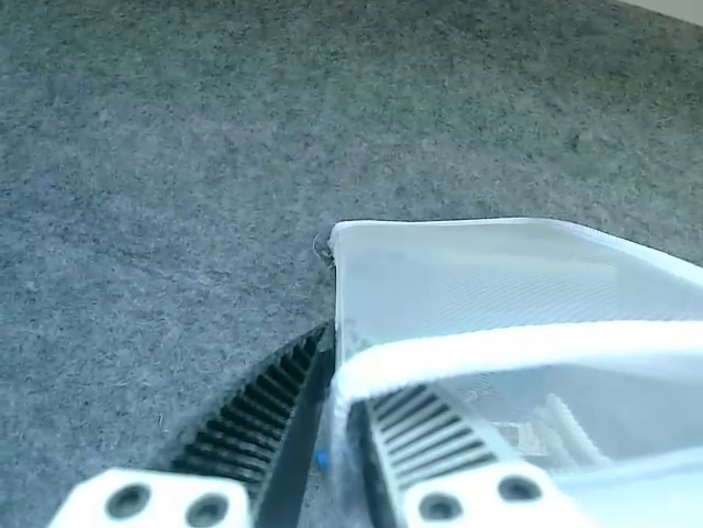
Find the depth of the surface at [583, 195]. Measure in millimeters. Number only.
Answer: 317
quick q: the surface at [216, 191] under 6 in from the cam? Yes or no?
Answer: no
